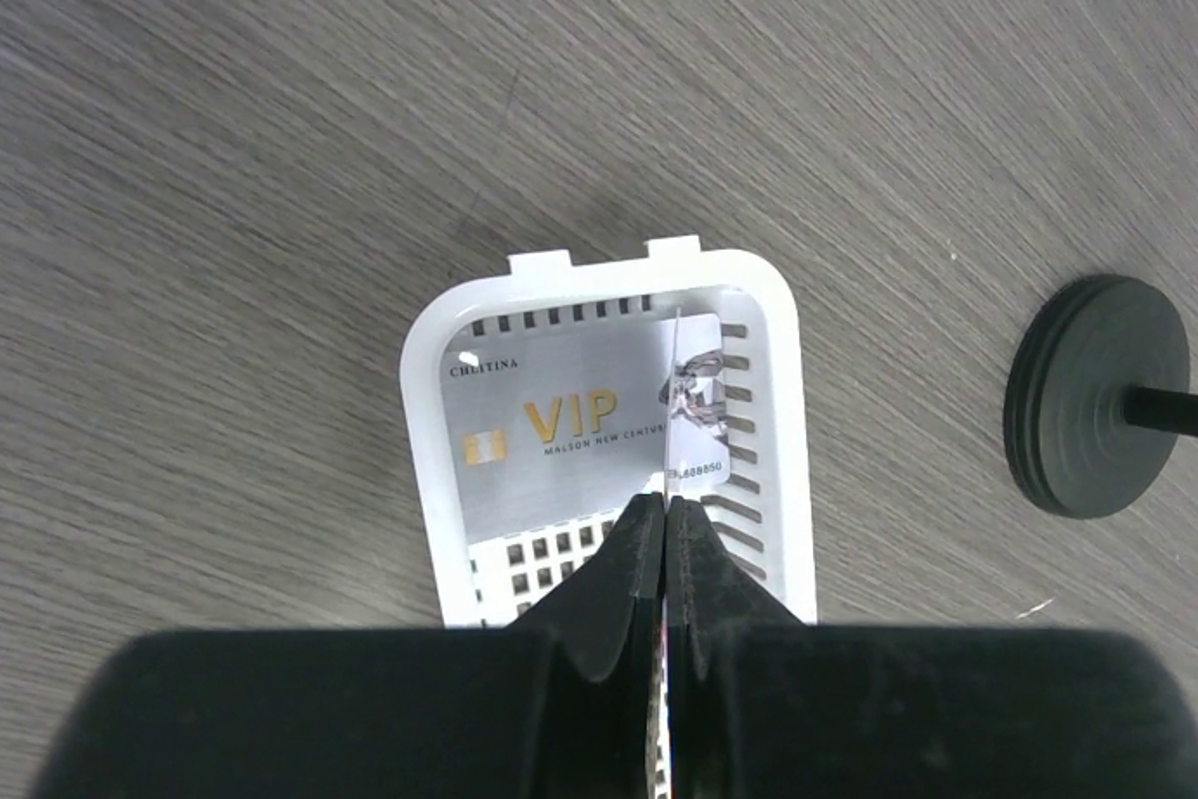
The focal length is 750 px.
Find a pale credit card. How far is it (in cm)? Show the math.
Pixel: (569, 402)
Edge pixels: (575, 331), (606, 510)
Size in the image = sqrt((606 - 575)^2 + (510 - 331)^2) = 182 px
Physical size: about 5.4 cm
Depth = focal length * physical size / size in the image = 750 * 5.4 / 182 = 22.3 cm
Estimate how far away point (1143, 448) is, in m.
0.333
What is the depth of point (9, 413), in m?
0.166
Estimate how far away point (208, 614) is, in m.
0.191
